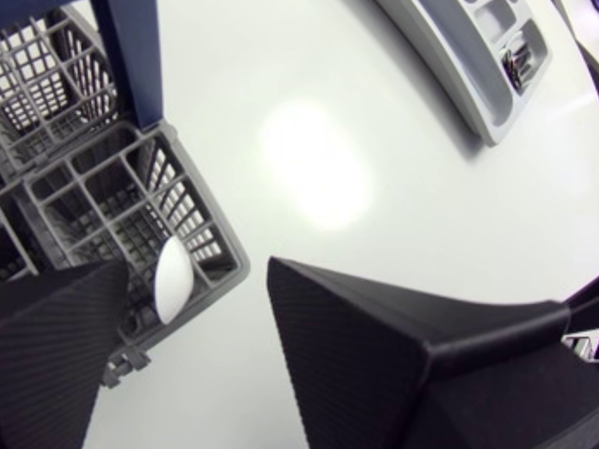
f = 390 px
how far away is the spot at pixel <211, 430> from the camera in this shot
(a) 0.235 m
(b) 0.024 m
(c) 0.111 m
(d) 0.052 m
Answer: (a)
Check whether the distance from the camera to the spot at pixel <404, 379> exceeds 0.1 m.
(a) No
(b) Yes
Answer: (a)
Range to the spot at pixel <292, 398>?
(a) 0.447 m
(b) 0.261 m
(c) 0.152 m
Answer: (b)
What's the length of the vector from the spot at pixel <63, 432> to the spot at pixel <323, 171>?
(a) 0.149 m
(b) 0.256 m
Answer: (b)
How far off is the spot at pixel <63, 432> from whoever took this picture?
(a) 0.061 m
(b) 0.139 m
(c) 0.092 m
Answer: (a)
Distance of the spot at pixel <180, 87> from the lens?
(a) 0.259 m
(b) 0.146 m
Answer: (a)
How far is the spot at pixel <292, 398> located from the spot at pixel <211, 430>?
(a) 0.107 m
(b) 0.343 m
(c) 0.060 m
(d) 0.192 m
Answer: (c)
